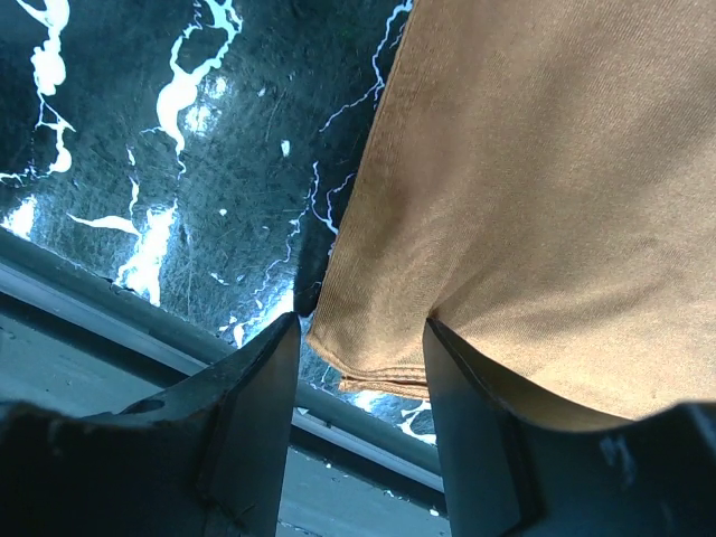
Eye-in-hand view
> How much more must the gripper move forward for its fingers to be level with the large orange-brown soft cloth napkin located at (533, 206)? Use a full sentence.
Depth-wise, along the approach, the large orange-brown soft cloth napkin located at (533, 206) lies in front of the fingers by 0.4 inches.
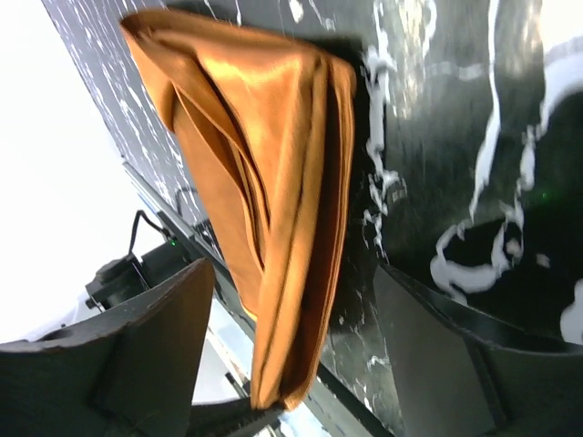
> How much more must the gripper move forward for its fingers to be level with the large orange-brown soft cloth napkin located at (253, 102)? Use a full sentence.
Depth-wise, along the approach, the large orange-brown soft cloth napkin located at (253, 102) lies in front of the fingers by 1.7 inches.
